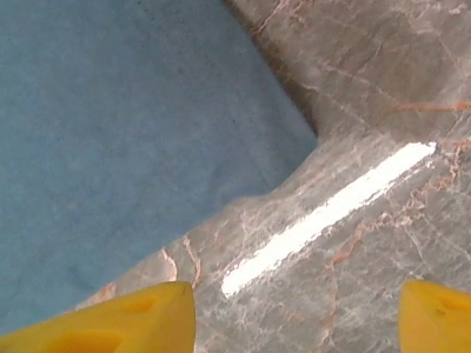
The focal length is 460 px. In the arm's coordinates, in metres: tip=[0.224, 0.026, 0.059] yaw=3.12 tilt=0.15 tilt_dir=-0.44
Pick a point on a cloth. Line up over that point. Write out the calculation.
Cloth: at (97, 106)
Spot straight below the gripper: (318, 187)
Offset right in the picture ≈ -0.065 m
Offset up in the picture ≈ 0.024 m
Picture right, in the arm's axes = (cos(yaw), sin(yaw)) = (cos(3.12), sin(3.12)) = (-1.000, 0.022)
Picture up, in the arm's axes = (-sin(yaw), cos(yaw)) = (-0.022, -1.000)
Move = offset right × picture right + offset up × picture up = -0.065 × (-1.000, 0.022) + 0.024 × (-0.022, -1.000) = (0.064, -0.025) m
New position = tip + move = (0.224, 0.026) + (0.064, -0.025) = (0.288, 0.001) m
Length of the move = √(0.064² + (-0.025)²) = 0.069 m
Lined up already (within 0.02 m)? 0.069 ≥ 0.02, so no
